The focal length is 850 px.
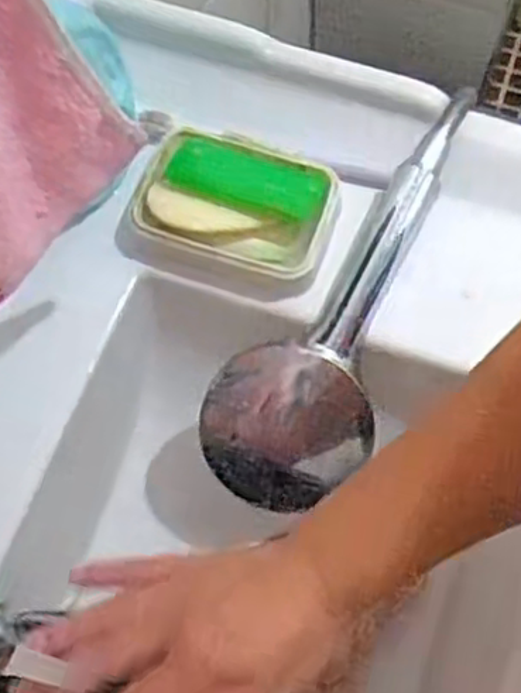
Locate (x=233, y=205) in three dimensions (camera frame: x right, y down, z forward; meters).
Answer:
(-0.017, -0.089, 0.531)

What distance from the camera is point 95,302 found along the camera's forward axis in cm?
56.9

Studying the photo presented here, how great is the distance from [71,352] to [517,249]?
0.982ft

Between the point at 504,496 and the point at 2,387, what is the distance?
315 millimetres

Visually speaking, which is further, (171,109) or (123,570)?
(171,109)

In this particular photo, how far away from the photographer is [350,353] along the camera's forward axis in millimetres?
524

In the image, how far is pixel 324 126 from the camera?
59.1cm

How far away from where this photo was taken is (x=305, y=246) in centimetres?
53.7

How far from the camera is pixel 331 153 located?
0.605 metres

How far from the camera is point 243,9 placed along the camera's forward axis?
4.254ft

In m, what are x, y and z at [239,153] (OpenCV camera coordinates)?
(-0.014, -0.125, 0.546)

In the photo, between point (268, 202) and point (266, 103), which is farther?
point (266, 103)

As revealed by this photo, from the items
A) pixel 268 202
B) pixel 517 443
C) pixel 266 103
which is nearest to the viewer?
pixel 517 443

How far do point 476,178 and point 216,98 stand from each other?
0.630 ft

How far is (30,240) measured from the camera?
1.375 feet

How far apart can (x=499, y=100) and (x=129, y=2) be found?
1.168m

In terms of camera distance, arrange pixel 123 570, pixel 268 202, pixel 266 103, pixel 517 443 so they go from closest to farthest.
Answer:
1. pixel 517 443
2. pixel 123 570
3. pixel 268 202
4. pixel 266 103

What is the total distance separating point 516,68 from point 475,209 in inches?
45.90

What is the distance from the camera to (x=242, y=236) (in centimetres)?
53.1

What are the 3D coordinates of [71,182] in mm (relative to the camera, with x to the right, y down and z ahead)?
(-91, -79, 408)

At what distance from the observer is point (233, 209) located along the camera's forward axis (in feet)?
1.738

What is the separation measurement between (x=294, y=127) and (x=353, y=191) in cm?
7.8

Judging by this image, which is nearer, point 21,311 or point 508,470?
point 508,470
